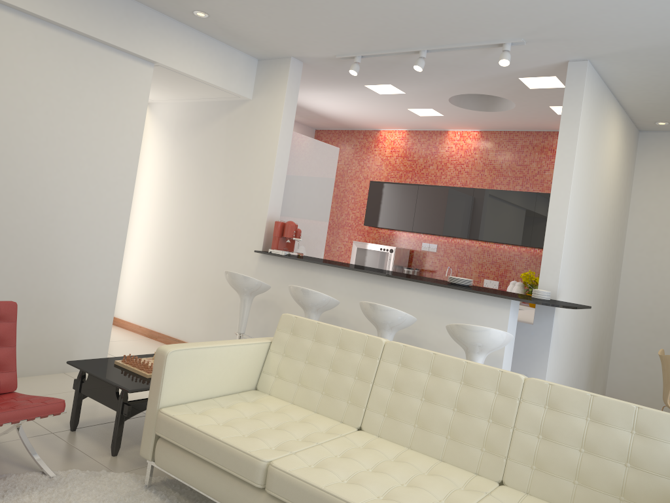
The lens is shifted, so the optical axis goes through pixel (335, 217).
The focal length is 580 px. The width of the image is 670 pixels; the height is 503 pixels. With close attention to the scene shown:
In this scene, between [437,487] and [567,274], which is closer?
[437,487]

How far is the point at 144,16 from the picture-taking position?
5.01 m

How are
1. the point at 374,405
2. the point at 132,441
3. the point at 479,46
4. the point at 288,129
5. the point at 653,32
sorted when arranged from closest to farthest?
the point at 374,405 < the point at 132,441 < the point at 653,32 < the point at 479,46 < the point at 288,129

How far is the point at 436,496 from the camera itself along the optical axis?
2.44 meters

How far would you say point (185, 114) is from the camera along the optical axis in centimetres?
675

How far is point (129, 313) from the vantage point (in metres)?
6.94

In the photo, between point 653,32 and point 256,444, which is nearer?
point 256,444

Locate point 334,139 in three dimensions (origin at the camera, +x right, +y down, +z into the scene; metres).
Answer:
(-0.02, -1.25, 9.38)

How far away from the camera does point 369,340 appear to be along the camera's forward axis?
328 centimetres

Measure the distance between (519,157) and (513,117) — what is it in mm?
743

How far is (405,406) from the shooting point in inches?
119

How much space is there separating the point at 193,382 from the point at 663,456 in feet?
7.42

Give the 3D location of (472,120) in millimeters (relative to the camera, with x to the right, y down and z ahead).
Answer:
(1770, -1238, 7443)

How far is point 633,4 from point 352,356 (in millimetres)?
2838

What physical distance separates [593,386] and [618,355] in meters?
0.78

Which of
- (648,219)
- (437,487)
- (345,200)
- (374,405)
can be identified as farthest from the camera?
(345,200)

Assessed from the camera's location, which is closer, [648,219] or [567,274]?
[567,274]

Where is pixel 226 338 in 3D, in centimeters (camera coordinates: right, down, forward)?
(-111, 124, 593)

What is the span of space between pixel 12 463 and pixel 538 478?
268 cm

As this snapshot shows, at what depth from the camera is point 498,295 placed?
13.8 feet

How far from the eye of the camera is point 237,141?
6.18 m

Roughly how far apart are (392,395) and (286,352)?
2.55ft

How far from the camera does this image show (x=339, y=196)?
30.1ft
